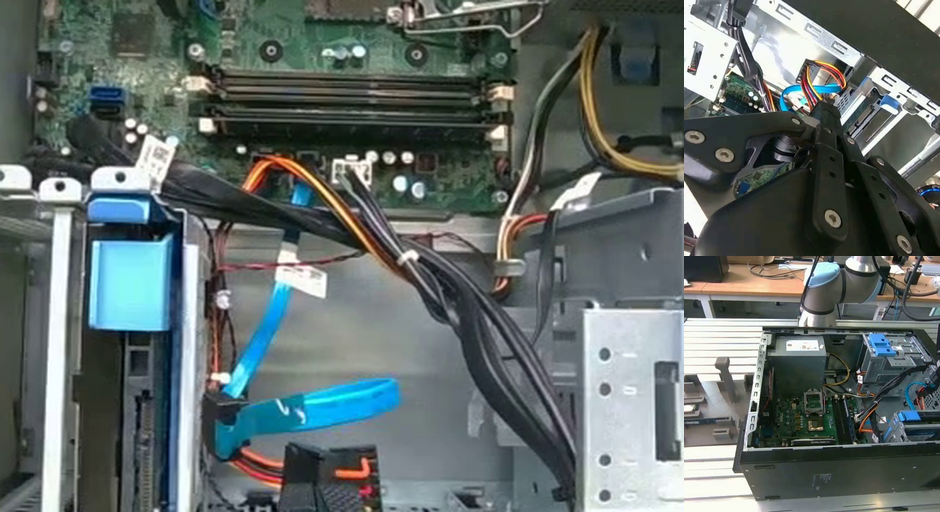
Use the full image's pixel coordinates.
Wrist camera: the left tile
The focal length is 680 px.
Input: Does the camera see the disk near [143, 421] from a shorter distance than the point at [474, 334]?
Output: Yes
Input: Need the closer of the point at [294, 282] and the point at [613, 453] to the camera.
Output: point at [613, 453]
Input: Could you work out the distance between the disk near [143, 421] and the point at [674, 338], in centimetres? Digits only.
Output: 15.6
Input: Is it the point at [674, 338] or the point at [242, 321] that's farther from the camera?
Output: point at [242, 321]
